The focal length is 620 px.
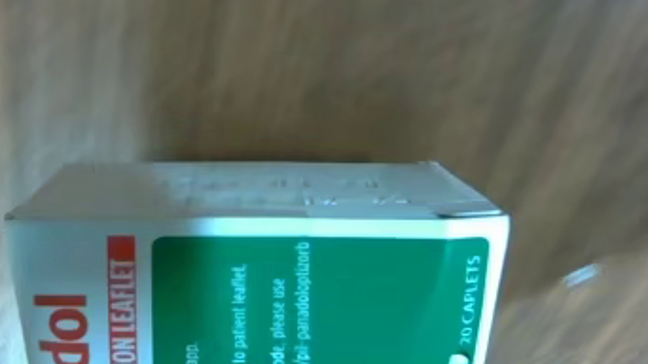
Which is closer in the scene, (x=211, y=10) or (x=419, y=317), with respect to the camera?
(x=419, y=317)

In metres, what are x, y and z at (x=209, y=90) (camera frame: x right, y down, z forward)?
(-0.017, -0.013, 0.089)

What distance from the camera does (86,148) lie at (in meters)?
0.093

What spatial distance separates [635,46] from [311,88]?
44 mm

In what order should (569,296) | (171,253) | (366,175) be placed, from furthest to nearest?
1. (569,296)
2. (366,175)
3. (171,253)

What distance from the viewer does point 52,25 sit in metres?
0.085

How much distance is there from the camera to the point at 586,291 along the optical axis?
0.338 feet

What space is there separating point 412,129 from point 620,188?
0.033 meters

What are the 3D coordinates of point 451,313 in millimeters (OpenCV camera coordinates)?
(13, 13, 63)

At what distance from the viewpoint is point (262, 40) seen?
86 mm

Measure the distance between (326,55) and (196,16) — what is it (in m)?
0.019

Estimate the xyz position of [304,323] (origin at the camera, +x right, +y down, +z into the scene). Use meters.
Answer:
(-0.002, 0.014, 0.061)

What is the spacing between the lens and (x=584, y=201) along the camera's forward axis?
0.097 metres

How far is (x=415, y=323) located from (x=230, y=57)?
0.046 metres

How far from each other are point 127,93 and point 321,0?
3.1 cm

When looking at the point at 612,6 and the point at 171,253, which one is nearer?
the point at 171,253

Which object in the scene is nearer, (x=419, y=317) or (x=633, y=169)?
(x=419, y=317)

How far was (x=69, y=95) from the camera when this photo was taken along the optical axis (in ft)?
0.293

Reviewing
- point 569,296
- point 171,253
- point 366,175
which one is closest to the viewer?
point 171,253

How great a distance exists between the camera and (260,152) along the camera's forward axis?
93mm

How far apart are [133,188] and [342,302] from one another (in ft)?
0.088

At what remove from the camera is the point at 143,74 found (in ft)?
0.289

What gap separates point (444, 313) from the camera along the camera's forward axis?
6.3cm
